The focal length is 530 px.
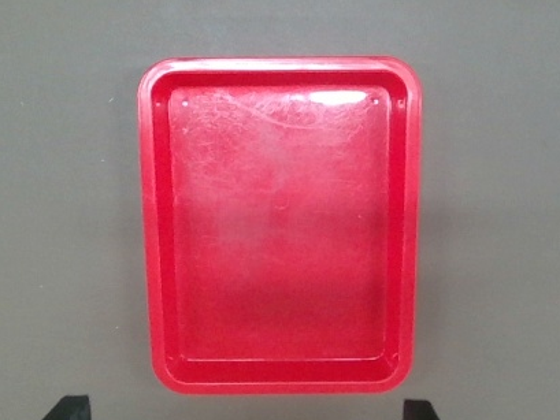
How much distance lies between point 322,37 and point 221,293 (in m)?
0.28

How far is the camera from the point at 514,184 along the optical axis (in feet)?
1.74

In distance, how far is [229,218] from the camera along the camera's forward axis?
54.0 cm

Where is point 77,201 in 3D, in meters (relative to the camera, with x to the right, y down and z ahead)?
(-0.206, -0.008, 0.541)

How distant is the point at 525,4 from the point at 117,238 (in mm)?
464

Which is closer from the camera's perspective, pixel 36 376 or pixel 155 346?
pixel 155 346

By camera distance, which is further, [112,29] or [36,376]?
[36,376]

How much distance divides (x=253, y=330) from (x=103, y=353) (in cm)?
16.4

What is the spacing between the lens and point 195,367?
0.56 m

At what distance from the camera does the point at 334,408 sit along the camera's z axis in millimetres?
572

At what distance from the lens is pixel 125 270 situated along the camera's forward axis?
0.55 metres

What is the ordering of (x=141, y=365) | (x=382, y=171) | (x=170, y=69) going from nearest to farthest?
(x=170, y=69) → (x=382, y=171) → (x=141, y=365)

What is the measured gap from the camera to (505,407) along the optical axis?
22.39 inches

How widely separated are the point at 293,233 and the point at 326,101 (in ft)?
0.44

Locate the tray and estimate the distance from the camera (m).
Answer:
(277, 231), 0.541 m

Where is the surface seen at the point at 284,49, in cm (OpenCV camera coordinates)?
(0.4, -15.5, 51.5)

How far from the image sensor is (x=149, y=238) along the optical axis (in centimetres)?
51.3

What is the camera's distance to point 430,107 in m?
0.52
